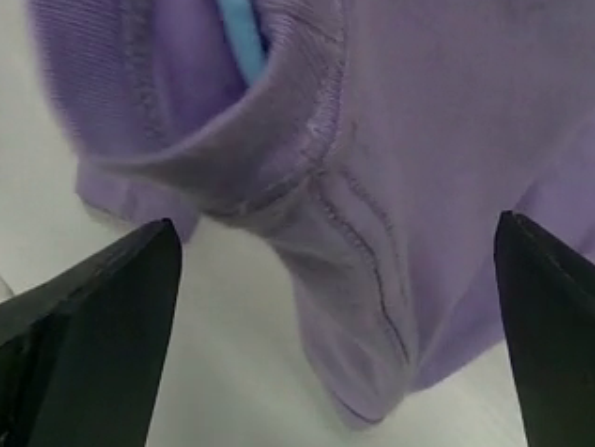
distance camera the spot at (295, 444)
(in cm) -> The camera is 25.7 cm from the spot at (295, 444).
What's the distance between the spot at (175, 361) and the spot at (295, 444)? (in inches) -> Looks like 2.1 in.
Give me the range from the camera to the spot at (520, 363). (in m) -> Somewhere near 0.131 m.
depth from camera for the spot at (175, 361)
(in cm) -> The spot at (175, 361) sits about 27.4 cm away.
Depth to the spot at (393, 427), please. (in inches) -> 9.7 in from the camera.
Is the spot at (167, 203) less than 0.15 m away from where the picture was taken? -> No
